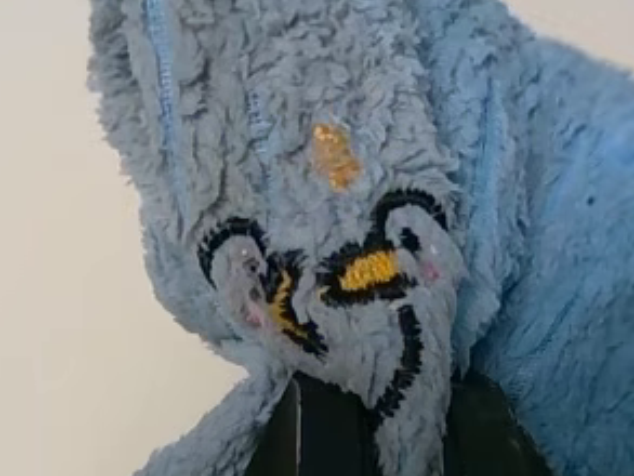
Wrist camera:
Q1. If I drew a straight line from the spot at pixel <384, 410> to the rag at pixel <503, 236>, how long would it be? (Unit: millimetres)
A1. Approx. 28 millimetres.

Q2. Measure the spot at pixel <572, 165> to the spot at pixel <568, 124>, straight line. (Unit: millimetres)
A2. Approx. 6 millimetres.

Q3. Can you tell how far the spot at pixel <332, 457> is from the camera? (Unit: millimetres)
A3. Approx. 94 millimetres.

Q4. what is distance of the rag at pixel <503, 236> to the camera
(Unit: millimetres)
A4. Approx. 112 millimetres.

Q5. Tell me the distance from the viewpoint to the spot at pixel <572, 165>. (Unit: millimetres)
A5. Approx. 115 millimetres.

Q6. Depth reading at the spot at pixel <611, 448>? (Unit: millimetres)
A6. Approx. 110 millimetres.

